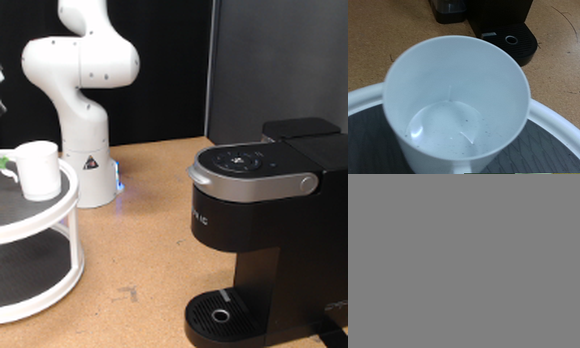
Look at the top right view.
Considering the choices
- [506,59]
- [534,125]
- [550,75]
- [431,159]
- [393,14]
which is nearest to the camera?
[431,159]

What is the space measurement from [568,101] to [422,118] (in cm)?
36.0

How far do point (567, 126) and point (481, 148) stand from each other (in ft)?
0.260

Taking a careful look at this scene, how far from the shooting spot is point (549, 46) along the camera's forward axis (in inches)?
21.31

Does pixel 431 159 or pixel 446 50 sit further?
pixel 446 50

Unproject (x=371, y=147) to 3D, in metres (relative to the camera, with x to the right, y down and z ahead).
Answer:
(-0.072, 0.046, 0.168)

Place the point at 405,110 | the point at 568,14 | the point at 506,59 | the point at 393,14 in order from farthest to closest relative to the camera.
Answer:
1. the point at 568,14
2. the point at 393,14
3. the point at 405,110
4. the point at 506,59

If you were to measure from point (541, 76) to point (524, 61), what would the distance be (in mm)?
49

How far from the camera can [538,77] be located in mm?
475

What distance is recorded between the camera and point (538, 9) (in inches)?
25.08

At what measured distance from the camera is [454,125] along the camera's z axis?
0.569 ft

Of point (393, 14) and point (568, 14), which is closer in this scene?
point (393, 14)

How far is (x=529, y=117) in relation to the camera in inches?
7.86

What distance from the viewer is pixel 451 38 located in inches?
5.08

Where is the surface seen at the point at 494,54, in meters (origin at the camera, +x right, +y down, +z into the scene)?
(0.016, -0.019, 0.131)

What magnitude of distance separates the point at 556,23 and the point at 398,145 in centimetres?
56.5

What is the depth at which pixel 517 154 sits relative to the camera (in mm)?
179

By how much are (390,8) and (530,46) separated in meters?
0.352

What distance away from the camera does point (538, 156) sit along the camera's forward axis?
18.0 cm

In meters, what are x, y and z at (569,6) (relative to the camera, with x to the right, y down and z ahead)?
(0.303, -0.238, 0.665)

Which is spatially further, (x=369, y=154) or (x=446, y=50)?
(x=369, y=154)

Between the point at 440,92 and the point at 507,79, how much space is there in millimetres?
60

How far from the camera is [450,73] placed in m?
0.155
